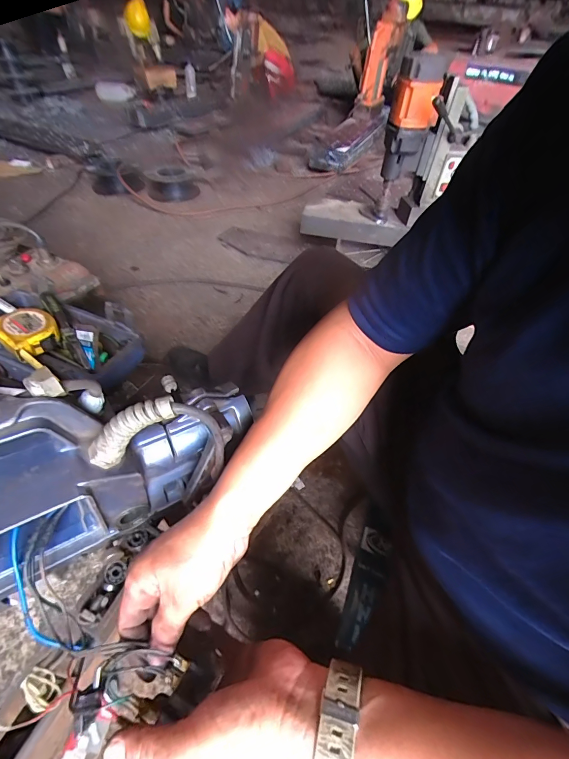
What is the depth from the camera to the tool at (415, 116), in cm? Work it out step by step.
Edges: (427, 48), (398, 178)
Actual size across the view ≈ 40.2 cm
Size in the image = sqrt((427 - 398)^2 + (178 - 48)^2) = 133 px
Focal length ≈ 360 px
Distance from the camera = focal length * actual size / size in the image = 360 * 40.2 / 133 = 108.8 cm
